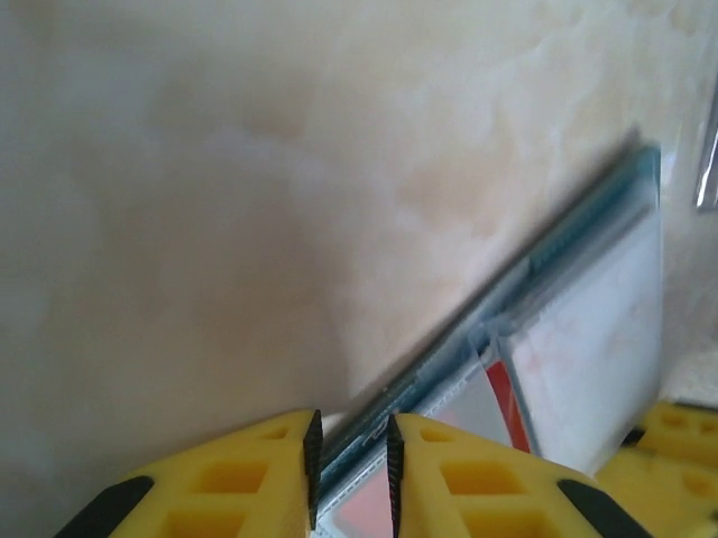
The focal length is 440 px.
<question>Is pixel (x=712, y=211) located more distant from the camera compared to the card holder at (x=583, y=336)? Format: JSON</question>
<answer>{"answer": true}</answer>
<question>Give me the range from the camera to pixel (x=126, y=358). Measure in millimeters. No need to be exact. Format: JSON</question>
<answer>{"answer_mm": 67}</answer>
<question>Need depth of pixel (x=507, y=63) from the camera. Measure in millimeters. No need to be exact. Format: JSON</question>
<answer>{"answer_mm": 92}</answer>
